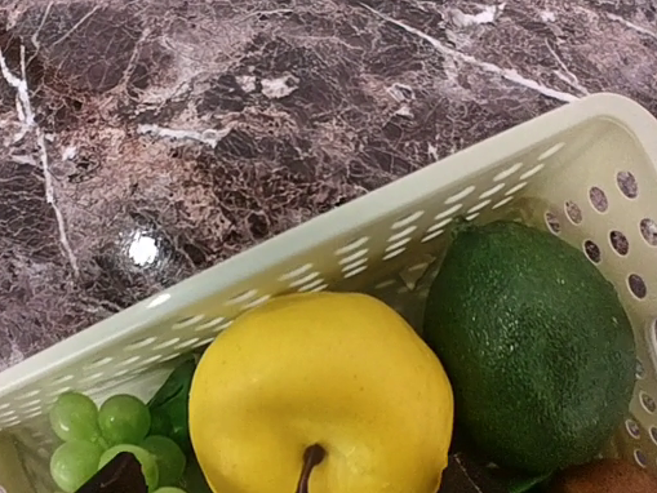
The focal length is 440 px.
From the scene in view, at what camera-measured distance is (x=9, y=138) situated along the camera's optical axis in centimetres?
19.6

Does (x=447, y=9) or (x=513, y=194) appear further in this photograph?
(x=447, y=9)

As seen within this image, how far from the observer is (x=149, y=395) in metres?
0.166

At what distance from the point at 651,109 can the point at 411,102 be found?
0.130m

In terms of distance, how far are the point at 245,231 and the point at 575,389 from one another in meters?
0.134

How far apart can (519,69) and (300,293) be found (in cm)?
15.3

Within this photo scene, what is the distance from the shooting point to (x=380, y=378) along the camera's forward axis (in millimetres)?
98

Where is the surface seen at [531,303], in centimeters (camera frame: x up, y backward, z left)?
(-1.5, -10.8, -5.4)

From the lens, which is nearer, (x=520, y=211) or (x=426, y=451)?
(x=426, y=451)

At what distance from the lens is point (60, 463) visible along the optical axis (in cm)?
10.6

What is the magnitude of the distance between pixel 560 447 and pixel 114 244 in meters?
0.189

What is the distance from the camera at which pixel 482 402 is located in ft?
0.366

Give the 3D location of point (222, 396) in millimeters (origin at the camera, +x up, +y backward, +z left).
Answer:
(-38, -104, 26)

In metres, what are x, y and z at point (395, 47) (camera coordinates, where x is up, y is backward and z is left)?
(0.092, -0.189, -0.032)

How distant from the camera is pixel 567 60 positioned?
7.26 inches

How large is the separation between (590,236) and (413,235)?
62 millimetres

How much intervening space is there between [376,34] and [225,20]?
0.075 m

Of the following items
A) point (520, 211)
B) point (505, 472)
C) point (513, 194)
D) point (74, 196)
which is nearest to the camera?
point (505, 472)

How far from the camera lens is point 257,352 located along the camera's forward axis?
4.08 inches

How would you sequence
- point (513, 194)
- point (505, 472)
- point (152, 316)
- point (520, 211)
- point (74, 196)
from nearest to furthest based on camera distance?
point (152, 316), point (505, 472), point (513, 194), point (520, 211), point (74, 196)

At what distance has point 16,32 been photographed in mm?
209

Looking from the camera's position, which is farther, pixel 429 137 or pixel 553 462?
pixel 429 137

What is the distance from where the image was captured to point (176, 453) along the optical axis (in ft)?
0.424
